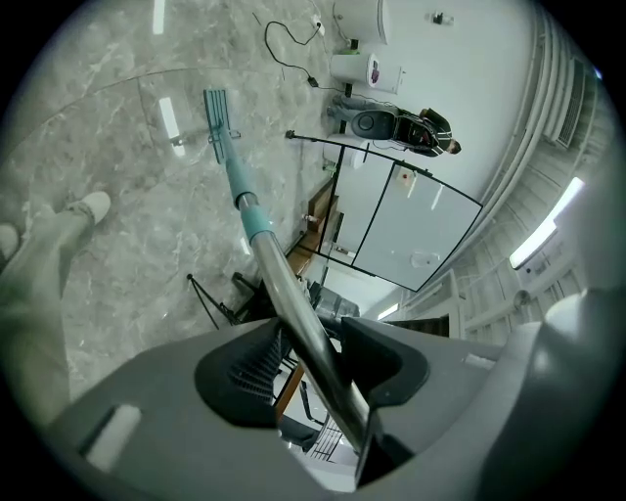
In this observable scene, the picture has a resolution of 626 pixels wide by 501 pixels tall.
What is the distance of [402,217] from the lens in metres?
1.209

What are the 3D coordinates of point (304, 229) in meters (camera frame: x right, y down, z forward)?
(-0.116, -0.297, 2.216)

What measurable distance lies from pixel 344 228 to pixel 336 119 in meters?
2.109

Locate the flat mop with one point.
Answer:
(256,225)

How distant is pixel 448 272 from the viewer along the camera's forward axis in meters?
2.064

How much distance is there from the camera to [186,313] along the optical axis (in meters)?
0.697

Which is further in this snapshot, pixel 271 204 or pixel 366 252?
pixel 366 252

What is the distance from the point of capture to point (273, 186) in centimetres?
110.0

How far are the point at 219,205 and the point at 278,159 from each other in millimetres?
589

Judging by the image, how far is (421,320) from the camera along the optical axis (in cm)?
217.1

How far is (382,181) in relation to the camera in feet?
7.303

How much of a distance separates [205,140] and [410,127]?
5.631 feet

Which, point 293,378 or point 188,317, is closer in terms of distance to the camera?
point 293,378

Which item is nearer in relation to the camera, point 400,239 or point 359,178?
point 400,239

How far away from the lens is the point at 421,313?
248.0 cm

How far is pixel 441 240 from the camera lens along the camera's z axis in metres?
1.130

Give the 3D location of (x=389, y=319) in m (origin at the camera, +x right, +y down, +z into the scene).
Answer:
(2.146, 1.959, 3.595)

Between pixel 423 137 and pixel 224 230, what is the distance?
6.351ft
